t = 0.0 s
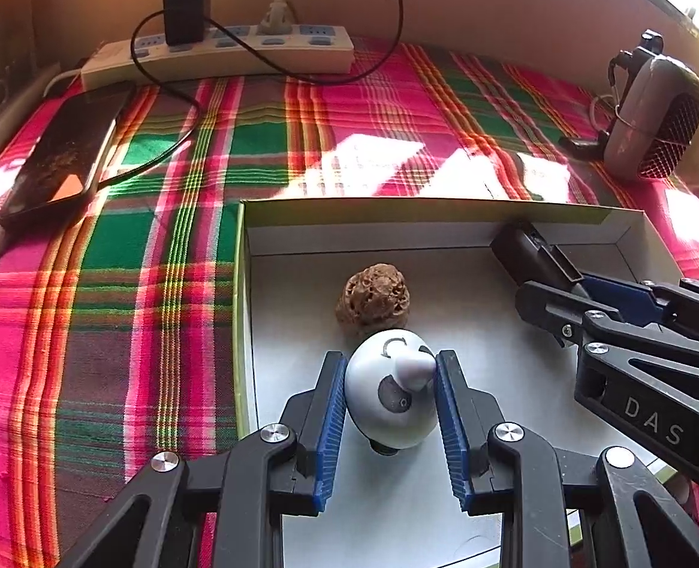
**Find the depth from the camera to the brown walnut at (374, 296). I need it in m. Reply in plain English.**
0.130 m.

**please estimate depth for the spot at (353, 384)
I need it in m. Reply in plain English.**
It's roughly 0.112 m from the lens.

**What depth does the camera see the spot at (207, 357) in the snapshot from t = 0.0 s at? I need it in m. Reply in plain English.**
Looks like 0.138 m.

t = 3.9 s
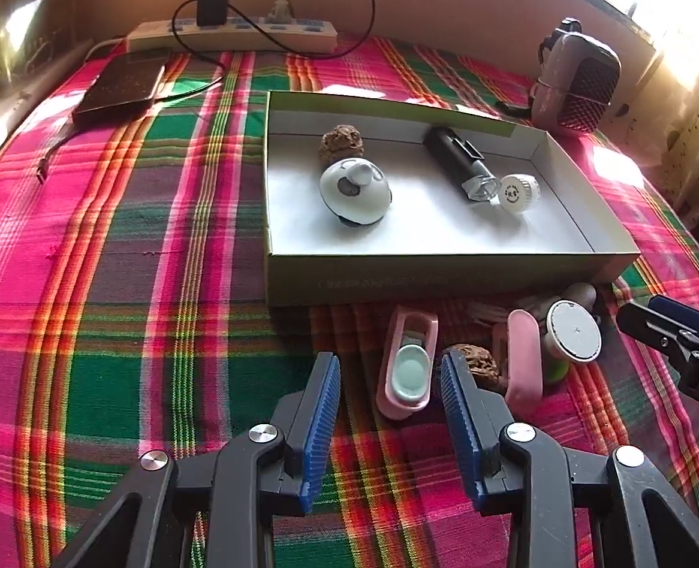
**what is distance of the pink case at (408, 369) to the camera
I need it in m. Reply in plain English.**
I'd say 0.134 m.

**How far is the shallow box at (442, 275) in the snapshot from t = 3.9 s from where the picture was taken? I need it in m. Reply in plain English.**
I'd estimate 0.164 m.

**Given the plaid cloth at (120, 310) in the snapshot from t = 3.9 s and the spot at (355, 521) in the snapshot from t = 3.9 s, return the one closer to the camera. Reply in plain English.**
The spot at (355, 521) in the snapshot from t = 3.9 s.

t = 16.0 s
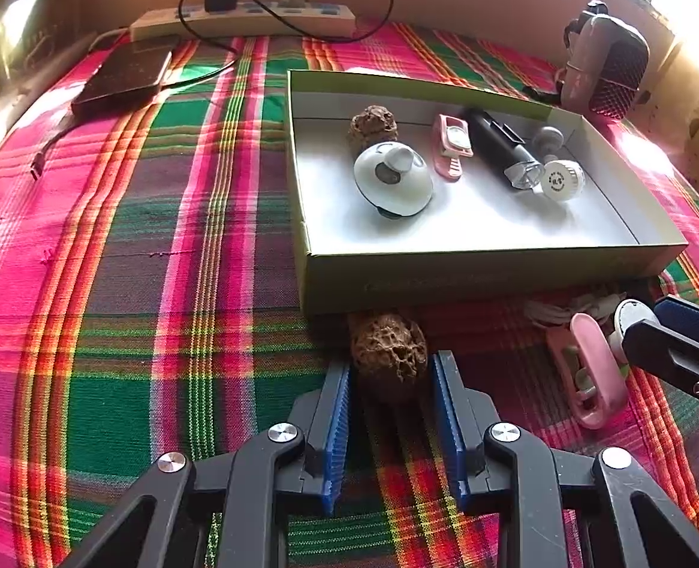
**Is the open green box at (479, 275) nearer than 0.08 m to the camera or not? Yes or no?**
No.

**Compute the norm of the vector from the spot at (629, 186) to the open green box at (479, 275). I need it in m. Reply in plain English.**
Somewhere around 0.183 m.

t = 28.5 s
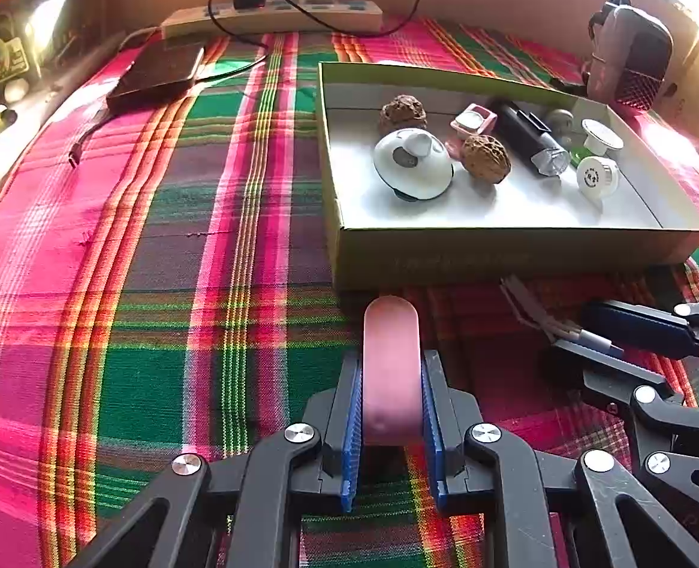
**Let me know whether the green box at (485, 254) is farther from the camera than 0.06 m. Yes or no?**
Yes.

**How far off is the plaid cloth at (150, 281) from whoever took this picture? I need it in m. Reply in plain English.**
Close to 0.143 m.

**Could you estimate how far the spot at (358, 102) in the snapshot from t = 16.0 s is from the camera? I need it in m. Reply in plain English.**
Depth: 0.213 m.

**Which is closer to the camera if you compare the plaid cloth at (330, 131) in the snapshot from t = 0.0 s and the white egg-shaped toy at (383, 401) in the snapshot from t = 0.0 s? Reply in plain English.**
That would be the white egg-shaped toy.

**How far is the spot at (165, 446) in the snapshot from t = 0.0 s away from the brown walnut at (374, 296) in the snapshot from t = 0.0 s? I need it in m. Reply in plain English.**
Around 0.097 m, point to point.

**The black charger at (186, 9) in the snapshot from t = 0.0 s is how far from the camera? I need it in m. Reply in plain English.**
Maybe 0.226 m.

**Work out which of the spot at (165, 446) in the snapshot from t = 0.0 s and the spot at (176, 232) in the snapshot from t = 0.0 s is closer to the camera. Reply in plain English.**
The spot at (165, 446) in the snapshot from t = 0.0 s is in front.

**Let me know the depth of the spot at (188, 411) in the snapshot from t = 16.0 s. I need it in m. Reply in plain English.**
The depth is 0.112 m.

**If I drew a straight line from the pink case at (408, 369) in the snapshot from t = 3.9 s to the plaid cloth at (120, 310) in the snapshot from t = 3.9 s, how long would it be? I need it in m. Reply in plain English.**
Looks like 0.131 m.

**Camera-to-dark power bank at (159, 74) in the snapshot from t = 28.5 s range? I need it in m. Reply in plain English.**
Its depth is about 0.234 m.

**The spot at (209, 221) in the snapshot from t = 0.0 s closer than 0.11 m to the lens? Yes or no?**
No.

